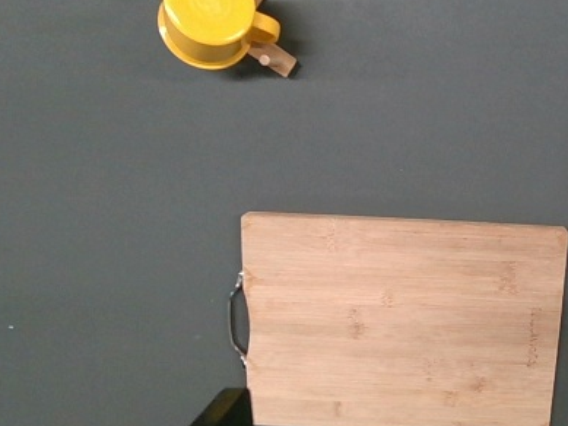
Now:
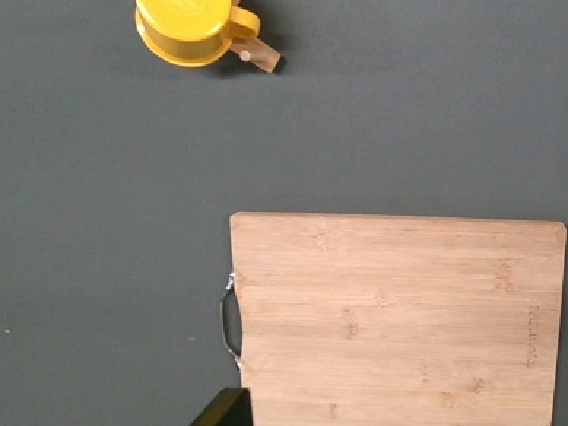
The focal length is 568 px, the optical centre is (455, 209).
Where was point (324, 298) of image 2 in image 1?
[332, 298]
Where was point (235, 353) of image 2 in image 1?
[242, 351]
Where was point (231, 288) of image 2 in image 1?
[240, 286]
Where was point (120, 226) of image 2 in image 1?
[130, 224]
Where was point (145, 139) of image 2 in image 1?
[158, 139]
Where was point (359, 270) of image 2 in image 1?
[367, 271]
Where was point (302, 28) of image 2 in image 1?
[318, 34]
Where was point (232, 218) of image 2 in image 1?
[244, 217]
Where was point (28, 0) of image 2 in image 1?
[47, 0]
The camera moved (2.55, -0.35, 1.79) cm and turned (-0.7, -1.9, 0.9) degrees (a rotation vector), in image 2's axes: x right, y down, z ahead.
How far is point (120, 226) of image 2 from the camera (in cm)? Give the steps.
In image 1: (130, 224)
Lens distortion: small
With the camera's turn undone = (130, 224) rotated by (0.7, 1.9, -0.9) degrees = (155, 222)
Parallax in x = 155 - 120 = 35 px
Pixels from centre = 155 - 455 = -300 px
Depth = (focal length * move right - pixels from centre * move ahead) / parallax = (568 * 2.55 - (-300) * 1.79) / 35 = (1448.4 - (-537)) / 35 = 1985.4 / 35 = 56.7 cm
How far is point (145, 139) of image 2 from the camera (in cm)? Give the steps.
In image 1: (158, 139)
Lens distortion: small
With the camera's turn undone = (158, 139) rotated by (0.7, 1.9, -0.9) degrees = (180, 138)
Parallax in x = 180 - 145 = 35 px
Pixels from centre = 180 - 455 = -275 px
Depth = (focal length * move right - pixels from centre * move ahead) / parallax = (568 * 2.55 - (-275) * 1.79) / 35 = (1448.4 - (-492.25)) / 35 = 1940.65 / 35 = 55.4 cm
